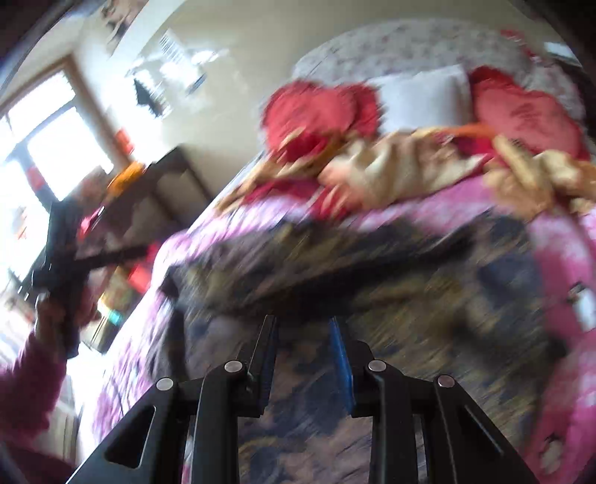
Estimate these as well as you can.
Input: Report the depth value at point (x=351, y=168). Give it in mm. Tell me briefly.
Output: Looking through the camera, point (x=351, y=168) is about 258mm away.
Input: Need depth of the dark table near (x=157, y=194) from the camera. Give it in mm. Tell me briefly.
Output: The camera is separated from the dark table near (x=157, y=194) by 1976mm.
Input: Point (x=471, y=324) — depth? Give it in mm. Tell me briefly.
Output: The z-distance from the camera to point (x=471, y=324) is 115mm.
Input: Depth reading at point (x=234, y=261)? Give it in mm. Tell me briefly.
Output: Point (x=234, y=261) is at a depth of 281mm.
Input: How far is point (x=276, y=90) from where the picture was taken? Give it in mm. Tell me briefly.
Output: Relative to the camera, point (x=276, y=90) sits at a depth of 713mm.
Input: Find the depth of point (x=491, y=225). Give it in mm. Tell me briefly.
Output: Point (x=491, y=225) lies at roughly 163mm from the camera.
